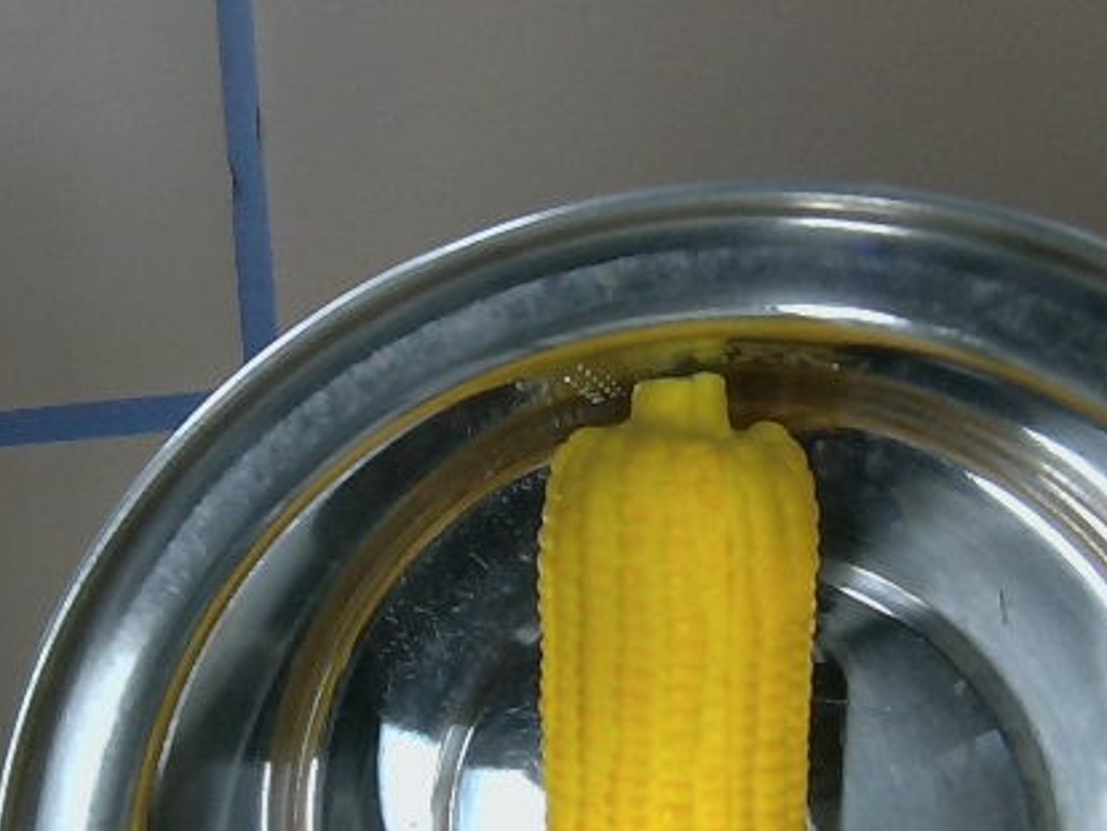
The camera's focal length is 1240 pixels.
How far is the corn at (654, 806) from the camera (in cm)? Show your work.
True size ≈ 4.8 cm
Opposite edges: (549, 806), (803, 806)
Size in the image = 803 - 549 = 254 px
Distance from the camera = focal length · true size / size in the image = 1240 · 4.8 / 254 = 23.4 cm
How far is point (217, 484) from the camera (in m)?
0.202
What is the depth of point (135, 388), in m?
0.339
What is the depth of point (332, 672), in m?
0.269
